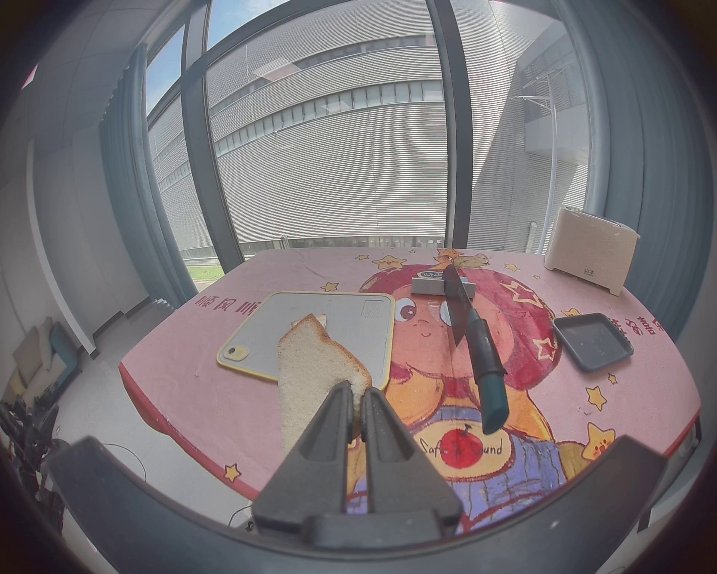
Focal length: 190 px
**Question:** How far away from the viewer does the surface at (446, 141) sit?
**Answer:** Approximately 67.5 centimetres.

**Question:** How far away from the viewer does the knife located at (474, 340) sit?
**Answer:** Approximately 16.8 centimetres.

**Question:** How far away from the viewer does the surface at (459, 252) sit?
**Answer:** Approximately 49.6 centimetres.

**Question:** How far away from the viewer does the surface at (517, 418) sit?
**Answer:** Approximately 13.8 centimetres.

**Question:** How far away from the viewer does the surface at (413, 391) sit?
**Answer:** Approximately 19.2 centimetres.

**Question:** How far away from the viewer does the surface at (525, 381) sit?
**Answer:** Approximately 17.0 centimetres.

